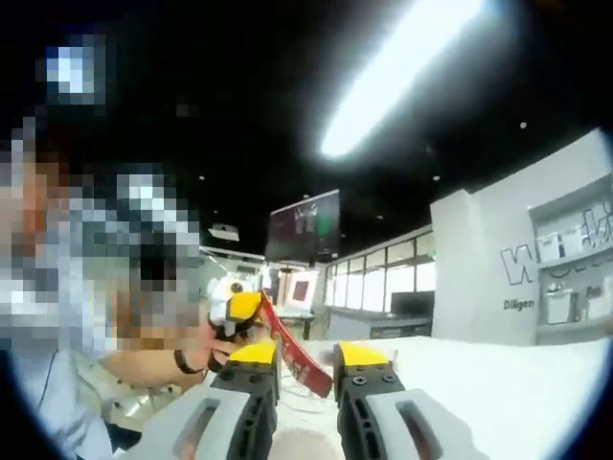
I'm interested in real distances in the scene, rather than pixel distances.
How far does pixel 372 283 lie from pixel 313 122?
4.257 m

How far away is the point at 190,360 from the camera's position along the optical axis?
0.260 metres

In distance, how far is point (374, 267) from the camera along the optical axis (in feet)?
16.610

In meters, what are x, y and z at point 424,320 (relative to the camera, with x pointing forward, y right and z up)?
(2.529, 1.757, -1.085)

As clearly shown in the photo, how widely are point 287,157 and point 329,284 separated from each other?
4.857m

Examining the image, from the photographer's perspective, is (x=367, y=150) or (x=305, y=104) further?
(x=367, y=150)

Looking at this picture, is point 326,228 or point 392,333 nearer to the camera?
point 326,228

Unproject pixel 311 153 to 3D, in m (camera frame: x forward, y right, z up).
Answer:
(2.391, 0.065, 1.188)

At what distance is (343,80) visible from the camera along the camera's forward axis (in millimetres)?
1372

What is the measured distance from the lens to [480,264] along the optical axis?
188.0 cm

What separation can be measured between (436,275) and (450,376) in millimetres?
2572

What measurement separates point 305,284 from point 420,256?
3.468m

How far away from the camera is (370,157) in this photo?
7.611 feet

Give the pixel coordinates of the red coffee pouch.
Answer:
[299, 356]

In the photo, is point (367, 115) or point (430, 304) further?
point (430, 304)

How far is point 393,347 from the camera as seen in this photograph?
84.1 centimetres

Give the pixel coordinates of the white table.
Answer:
(498, 383)

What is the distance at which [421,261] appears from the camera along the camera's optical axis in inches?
143.45

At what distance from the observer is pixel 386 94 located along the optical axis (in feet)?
4.003
